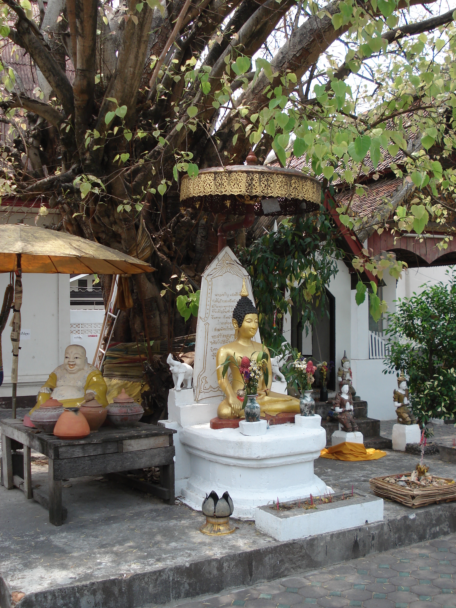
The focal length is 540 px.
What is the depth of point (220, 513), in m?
4.074
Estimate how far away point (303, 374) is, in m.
5.250
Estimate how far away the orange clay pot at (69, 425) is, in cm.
429.3
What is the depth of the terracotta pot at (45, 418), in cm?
443.0
